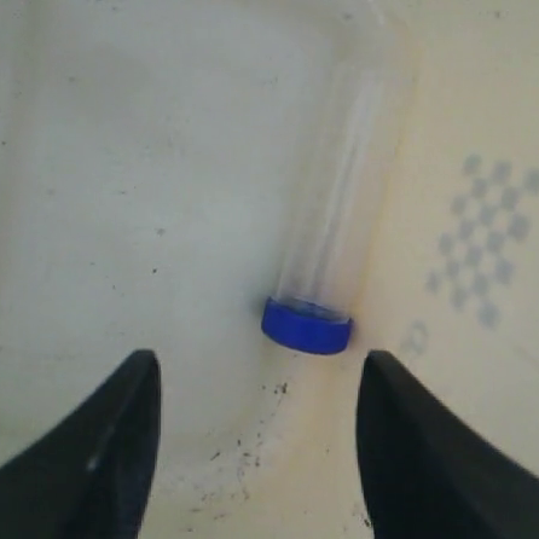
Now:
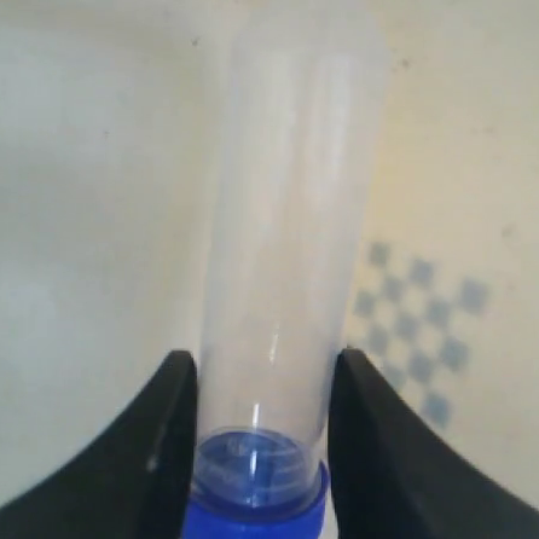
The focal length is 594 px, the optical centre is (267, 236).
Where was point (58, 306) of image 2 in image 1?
[231, 205]
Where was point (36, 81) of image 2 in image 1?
[235, 40]
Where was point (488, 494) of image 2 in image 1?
on the gripper
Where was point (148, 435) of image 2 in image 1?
on the gripper
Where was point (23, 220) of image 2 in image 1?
[215, 137]
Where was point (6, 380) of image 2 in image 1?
[191, 253]
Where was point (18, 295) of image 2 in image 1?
[206, 192]
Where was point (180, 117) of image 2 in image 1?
[330, 73]
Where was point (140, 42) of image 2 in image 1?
[307, 16]
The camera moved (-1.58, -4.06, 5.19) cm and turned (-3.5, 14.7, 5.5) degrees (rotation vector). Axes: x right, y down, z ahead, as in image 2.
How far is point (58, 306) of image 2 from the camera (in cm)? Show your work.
Match in image 1: (231, 205)
Lens distortion: small
With the camera's turn undone = (231, 205) rotated by (3.5, -14.7, -5.5) degrees = (67, 177)
Parallax in y = 177 - 306 = -129 px
Pixels from centre = 177 - 236 = -59 px
Depth = (focal length × move down - pixels from centre × move ahead) / parallax = (594 × (-4.06) - (-59) × 5.19) / (-129) = (-2411.64 - (-306.21)) / (-129) = -2105.43 / (-129) = 16.3 cm
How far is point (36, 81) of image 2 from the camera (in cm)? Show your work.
Match in image 1: (235, 40)
Lens distortion: small
With the camera's turn undone = (235, 40) rotated by (3.5, -14.7, -5.5) degrees = (52, -1)
Parallax in y = -1 - 81 = -82 px
Pixels from centre = -1 - 236 = -237 px
Depth = (focal length × move down - pixels from centre × move ahead) / parallax = (594 × (-4.06) - (-237) × 5.19) / (-82) = (-2411.64 - (-1230.03)) / (-82) = -1181.61 / (-82) = 14.4 cm
